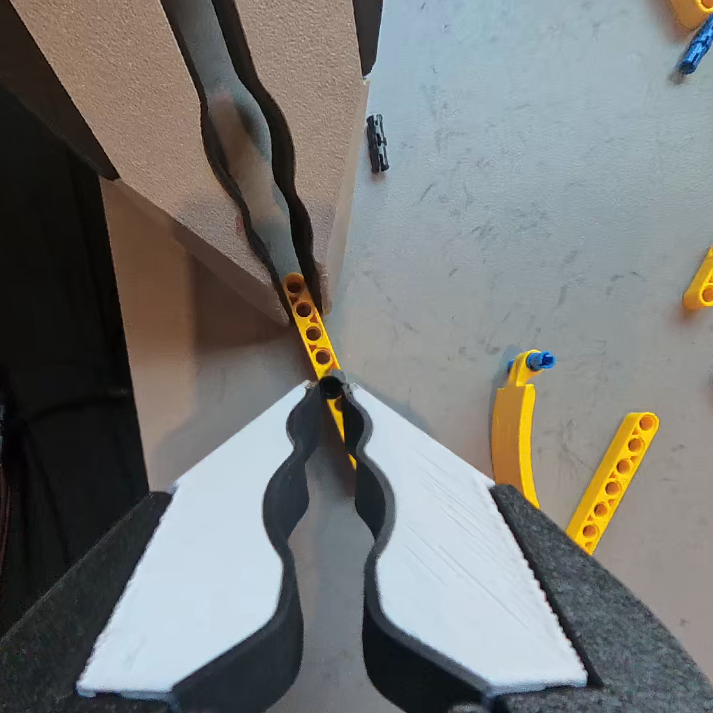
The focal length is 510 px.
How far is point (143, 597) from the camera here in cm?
6.8

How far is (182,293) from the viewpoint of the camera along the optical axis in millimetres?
170

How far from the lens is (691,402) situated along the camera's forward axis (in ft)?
0.594

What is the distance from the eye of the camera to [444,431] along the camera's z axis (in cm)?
17.3

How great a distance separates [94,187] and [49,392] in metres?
0.109

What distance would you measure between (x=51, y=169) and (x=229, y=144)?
0.152 meters

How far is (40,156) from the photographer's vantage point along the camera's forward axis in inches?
10.83

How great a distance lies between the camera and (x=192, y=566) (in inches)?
2.92

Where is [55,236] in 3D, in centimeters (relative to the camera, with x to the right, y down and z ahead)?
(-15.3, -5.7, 26.8)

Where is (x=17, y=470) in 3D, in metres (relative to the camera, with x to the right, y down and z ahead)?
(-0.175, 0.061, 0.251)

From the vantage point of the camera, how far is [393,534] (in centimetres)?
8.2

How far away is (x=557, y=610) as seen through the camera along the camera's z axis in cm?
6.9

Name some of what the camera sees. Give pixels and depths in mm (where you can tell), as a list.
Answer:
- small black pin (329, 386)
- loose black pin (378, 142): 177 mm
